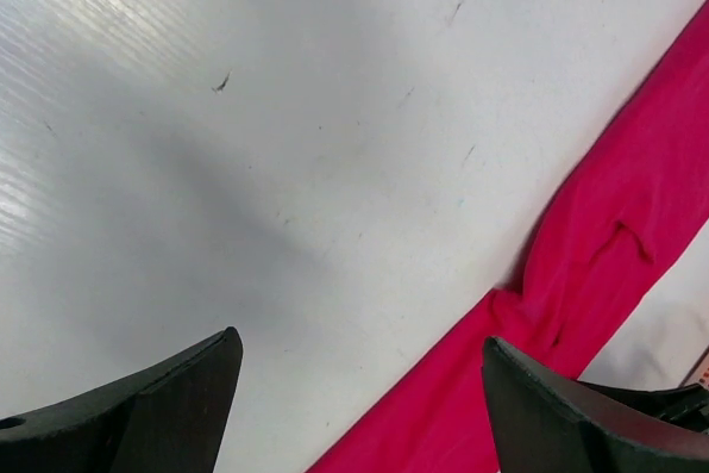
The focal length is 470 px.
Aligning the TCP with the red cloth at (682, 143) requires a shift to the right.
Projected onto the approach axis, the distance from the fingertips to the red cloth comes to 0.297 m.
